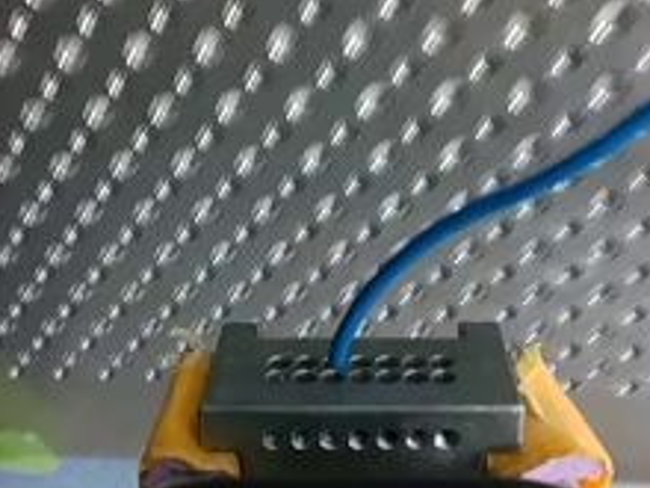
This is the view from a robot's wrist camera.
In this image, the depth of the perforated table at (10, 102) is roughly 10 in.
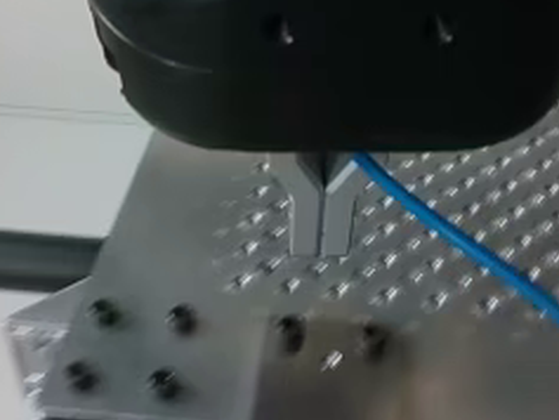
In this image, the depth of the point at (5, 194) is roughly 55 in.
